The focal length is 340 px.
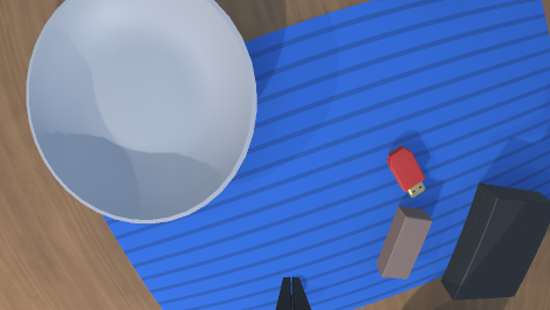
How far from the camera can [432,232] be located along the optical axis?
264mm

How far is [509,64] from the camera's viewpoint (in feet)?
0.72

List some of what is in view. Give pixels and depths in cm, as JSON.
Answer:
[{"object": "box", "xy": [497, 242], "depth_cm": 23.4}, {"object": "block", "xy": [404, 242], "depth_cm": 24.4}, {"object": "bowl", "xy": [142, 97], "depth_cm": 22.7}, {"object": "plug", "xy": [406, 171], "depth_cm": 23.6}]

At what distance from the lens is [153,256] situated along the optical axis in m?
0.27

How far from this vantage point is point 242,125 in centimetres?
21.1

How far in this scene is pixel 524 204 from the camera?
22.3cm

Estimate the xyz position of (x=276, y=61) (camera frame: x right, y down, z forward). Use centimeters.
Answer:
(0.1, -6.4, 22.4)

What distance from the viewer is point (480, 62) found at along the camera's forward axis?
22.1cm

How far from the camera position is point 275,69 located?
0.740 feet

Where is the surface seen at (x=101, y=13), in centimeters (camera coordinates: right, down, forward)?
(-12.0, -9.8, 19.7)

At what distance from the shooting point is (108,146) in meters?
0.24

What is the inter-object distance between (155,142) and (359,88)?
0.15 metres

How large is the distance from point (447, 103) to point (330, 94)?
0.303ft
